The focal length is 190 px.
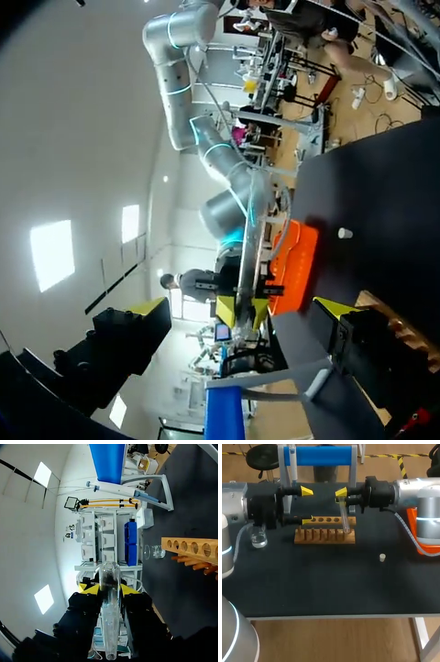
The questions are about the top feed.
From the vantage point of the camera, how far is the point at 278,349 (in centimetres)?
102.9

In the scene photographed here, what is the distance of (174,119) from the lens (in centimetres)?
58.1

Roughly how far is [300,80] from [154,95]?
2.804 metres

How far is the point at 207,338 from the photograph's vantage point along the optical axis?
2.828m

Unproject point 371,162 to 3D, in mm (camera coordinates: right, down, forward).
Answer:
(297, -120, 289)

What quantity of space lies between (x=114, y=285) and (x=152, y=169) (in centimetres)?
237.0

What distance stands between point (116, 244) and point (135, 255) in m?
0.753

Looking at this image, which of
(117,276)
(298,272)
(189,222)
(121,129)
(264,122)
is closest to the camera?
(298,272)

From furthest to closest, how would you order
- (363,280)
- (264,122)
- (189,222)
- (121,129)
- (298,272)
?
(189,222) → (264,122) → (121,129) → (298,272) → (363,280)

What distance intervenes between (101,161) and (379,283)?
2701mm

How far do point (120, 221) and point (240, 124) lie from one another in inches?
153.60

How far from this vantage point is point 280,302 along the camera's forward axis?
1.669 ft

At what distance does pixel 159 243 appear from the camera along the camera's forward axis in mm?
4590

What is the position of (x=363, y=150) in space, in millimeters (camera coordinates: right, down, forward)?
(301, -155, 315)

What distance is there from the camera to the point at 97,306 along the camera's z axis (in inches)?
83.18

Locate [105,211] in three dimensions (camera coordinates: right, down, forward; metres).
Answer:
(-1.581, -0.136, 2.359)

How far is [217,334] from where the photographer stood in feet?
6.700

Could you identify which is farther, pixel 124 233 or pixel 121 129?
pixel 124 233

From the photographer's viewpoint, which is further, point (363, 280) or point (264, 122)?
point (264, 122)

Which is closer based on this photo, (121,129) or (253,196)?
(253,196)

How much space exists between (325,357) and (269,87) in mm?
2453

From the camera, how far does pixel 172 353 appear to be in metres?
4.489

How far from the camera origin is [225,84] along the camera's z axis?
490.3 centimetres
